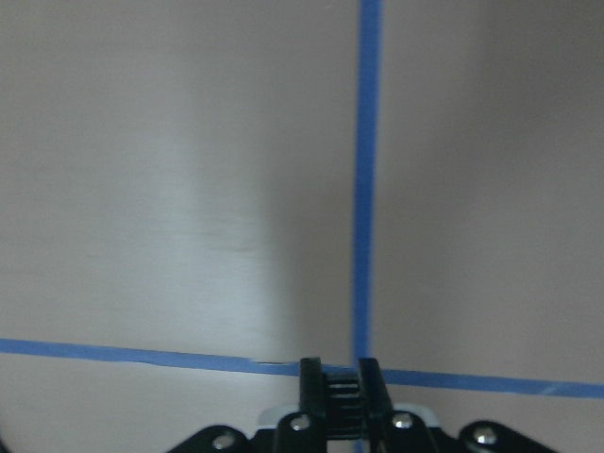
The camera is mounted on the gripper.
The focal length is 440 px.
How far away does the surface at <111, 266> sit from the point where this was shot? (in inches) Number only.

9.6

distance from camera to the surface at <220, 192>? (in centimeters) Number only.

22.7

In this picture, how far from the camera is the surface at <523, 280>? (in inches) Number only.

9.0

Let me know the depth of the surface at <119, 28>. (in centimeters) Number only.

20.7

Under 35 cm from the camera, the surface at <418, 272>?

Yes.

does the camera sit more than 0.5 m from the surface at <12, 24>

No.

